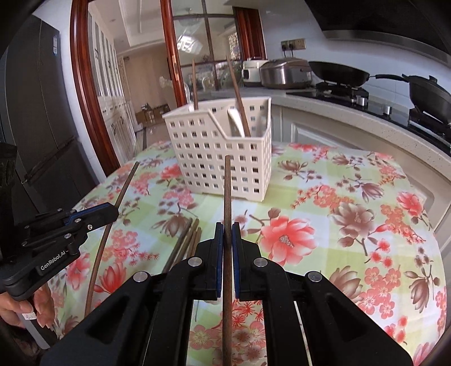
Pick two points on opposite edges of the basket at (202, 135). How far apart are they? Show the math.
Real size ≈ 16.3 cm
Opposite edges: (216, 99), (217, 194)
Apparent size = √((217 − 216)² + (194 − 99)²) = 95 px
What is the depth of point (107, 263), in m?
0.201
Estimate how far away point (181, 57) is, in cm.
110.8
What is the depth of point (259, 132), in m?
0.276
